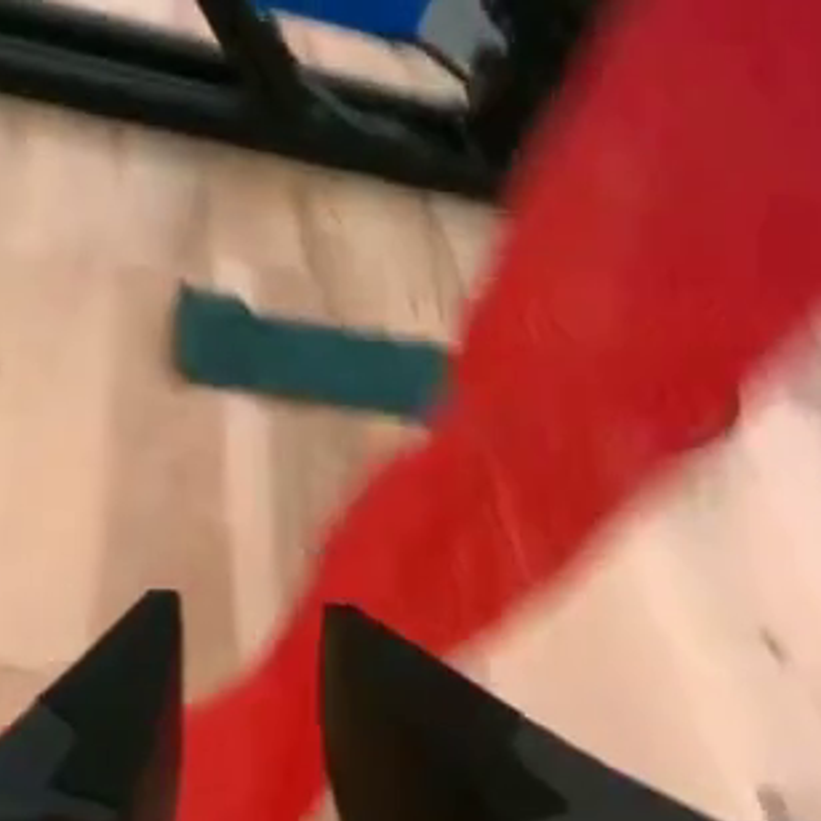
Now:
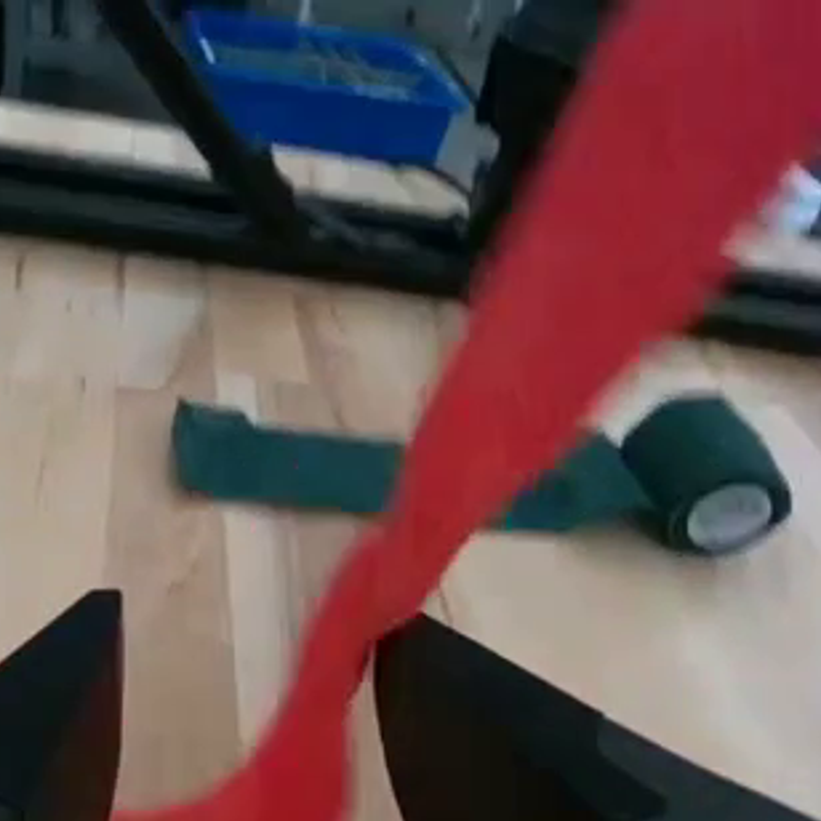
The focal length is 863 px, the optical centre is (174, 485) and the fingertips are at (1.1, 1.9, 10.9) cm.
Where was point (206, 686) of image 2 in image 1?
[208, 566]
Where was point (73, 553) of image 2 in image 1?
[77, 434]
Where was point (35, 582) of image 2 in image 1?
[43, 462]
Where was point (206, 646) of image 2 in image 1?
[207, 526]
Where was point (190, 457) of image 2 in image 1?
[190, 342]
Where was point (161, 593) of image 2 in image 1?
[163, 474]
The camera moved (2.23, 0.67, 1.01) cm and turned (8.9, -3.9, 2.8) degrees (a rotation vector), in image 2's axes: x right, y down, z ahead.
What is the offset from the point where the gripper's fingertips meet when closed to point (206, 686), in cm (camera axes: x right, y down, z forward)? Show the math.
Match in image 1: (208, 566)
Lens distortion: small
Corrected for the turn = (208, 566) rotated by (-8.9, 3.9, -2.8) degrees = (276, 702)
Parallax in x = 276 - 206 = 70 px
Pixels from centre = 276 - 174 = 102 px
Depth = (focal length · move right - pixels from centre · move ahead) / parallax = (863 · 2.23 - 102 · 1.01) / 70 = (1924.49 - 103.02) / 70 = 1821.47 / 70 = 26.0 cm
Right of the camera = (x - centre x) · depth / focal length = (206 - 174) · 26.0 / 863 = 1.0 cm
Down from the camera = (y - centre y) · depth / focal length = (686 - 485) · 26.0 / 863 = 6.1 cm
From the fingertips = (right, down, depth) - fingertips = (1.0, 6.1, 26.0) - (1.1, 1.9, 10.9) = (-0.1, 4.2, 15.1) cm
Between the fingers? no
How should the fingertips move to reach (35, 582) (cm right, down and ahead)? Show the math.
Match in image 1: (43, 462)
Lens distortion: small
Corrected for the turn = (43, 462) rotated by (-8.9, 3.9, -2.8) degrees = (104, 601)
Parallax in x = 104 - 35 = 69 px
Pixels from centre = 104 - 174 = -70 px
Depth = (focal length · move right - pixels from centre · move ahead) / parallax = (863 · 2.23 - (-70) · 1.01) / 69 = (1924.49 - (-70.7)) / 69 = 1995.19 / 69 = 28.9 cm
Right of the camera = (x - centre x) · depth / focal length = (35 - 174) · 28.9 / 863 = -4.7 cm
Down from the camera = (y - centre y) · depth / focal length = (582 - 485) · 28.9 / 863 = 3.2 cm
From the fingertips = (right, down, depth) - fingertips = (-4.7, 3.2, 28.9) - (1.1, 1.9, 10.9) = (-5.8, 1.3, 18.0) cm
Between the fingers? no
